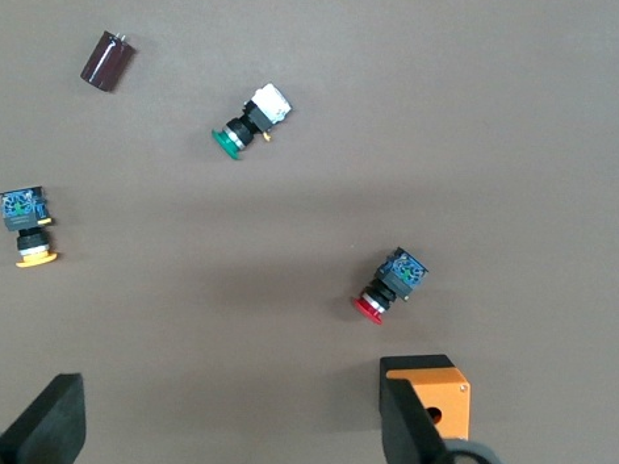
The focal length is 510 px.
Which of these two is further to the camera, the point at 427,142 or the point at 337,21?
the point at 427,142

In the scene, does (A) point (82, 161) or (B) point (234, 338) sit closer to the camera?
(A) point (82, 161)

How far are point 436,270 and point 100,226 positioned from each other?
0.361m

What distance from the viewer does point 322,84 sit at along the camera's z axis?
0.506 meters

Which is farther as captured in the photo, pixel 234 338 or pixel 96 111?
pixel 234 338

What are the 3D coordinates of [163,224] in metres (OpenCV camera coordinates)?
(-0.153, -0.008, 0.524)

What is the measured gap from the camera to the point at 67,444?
5.44 inches

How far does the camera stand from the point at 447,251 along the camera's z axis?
558 mm

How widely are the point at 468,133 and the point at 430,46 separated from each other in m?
0.097

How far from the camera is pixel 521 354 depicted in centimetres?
59.2

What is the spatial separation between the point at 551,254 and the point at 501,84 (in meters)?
0.191

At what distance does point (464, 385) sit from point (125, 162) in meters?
0.413

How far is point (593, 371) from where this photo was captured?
605mm

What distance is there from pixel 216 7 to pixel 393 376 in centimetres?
42.2

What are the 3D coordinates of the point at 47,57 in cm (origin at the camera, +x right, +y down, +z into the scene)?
(-26.0, -17.3, 47.6)

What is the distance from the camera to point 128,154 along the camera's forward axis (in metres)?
0.505

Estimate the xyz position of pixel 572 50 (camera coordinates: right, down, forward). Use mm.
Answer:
(265, -184, 521)

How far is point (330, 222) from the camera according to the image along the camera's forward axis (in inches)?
21.23

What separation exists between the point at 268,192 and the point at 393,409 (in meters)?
0.404

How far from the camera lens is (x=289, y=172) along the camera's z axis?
524 mm

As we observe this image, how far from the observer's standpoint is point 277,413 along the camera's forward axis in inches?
23.01
